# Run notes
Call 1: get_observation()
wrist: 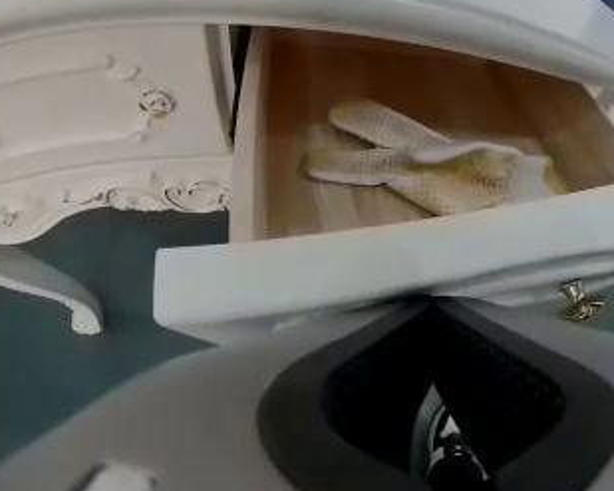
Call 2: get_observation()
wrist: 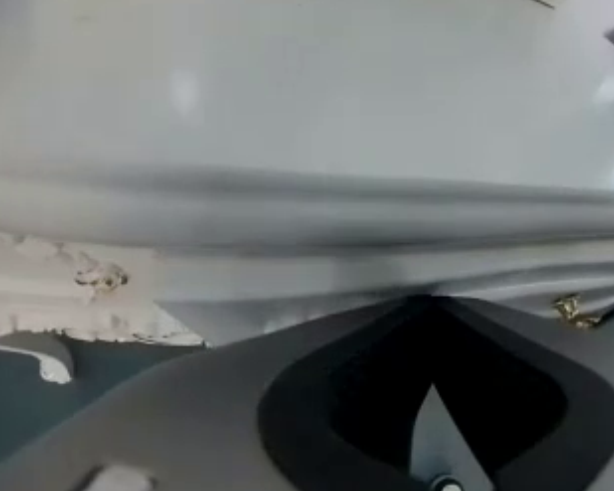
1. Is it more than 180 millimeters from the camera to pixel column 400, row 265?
no
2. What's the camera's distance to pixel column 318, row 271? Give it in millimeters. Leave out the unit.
101
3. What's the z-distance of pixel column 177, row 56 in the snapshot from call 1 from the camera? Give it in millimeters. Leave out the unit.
163
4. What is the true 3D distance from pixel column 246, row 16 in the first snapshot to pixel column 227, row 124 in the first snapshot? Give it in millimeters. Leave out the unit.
102
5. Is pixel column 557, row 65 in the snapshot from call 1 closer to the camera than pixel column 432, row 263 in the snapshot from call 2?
no
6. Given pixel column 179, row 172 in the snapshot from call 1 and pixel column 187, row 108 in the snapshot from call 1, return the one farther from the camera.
pixel column 179, row 172 in the snapshot from call 1
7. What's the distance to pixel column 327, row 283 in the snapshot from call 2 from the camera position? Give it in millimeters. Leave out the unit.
102
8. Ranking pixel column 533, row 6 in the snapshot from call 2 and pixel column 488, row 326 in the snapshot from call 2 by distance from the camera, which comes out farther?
pixel column 533, row 6 in the snapshot from call 2
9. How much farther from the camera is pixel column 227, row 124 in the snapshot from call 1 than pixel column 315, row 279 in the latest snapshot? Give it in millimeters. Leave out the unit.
121
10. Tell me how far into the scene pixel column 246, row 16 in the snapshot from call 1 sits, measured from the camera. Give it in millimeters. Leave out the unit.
126
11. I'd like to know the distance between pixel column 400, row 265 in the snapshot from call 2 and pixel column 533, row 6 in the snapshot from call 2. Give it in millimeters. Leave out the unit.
330
